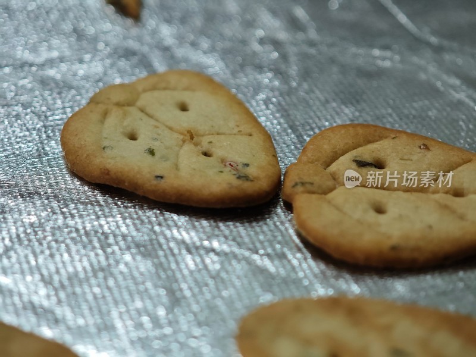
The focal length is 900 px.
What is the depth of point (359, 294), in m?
0.180
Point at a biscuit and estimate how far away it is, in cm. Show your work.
Pixel: (173, 141)
Opposite edges: (66, 122), (276, 161)
Size in pixels = sqrt((276 - 66)^2 + (161 - 122)^2) = 214 px
True size: about 5.0 cm
Depth = focal length * true size / size in pixels = 900 * 5.0 / 214 = 21.0 cm
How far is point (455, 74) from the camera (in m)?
0.253
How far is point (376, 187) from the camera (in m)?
0.199
